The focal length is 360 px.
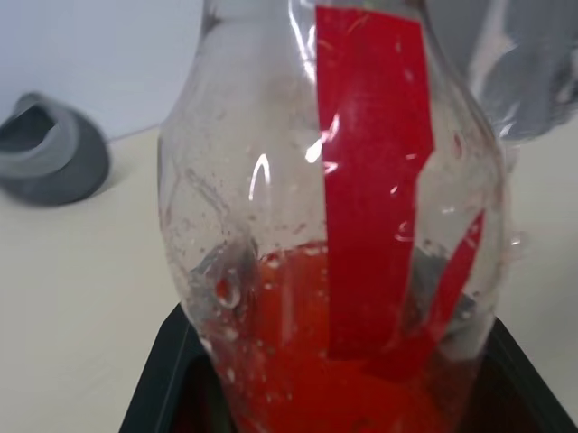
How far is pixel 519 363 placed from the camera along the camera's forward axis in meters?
0.065

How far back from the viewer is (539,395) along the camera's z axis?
0.062 metres

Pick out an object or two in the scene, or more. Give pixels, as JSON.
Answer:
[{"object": "red label", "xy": [372, 162]}, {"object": "red drink", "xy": [298, 378]}]

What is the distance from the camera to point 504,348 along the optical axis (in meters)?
0.068
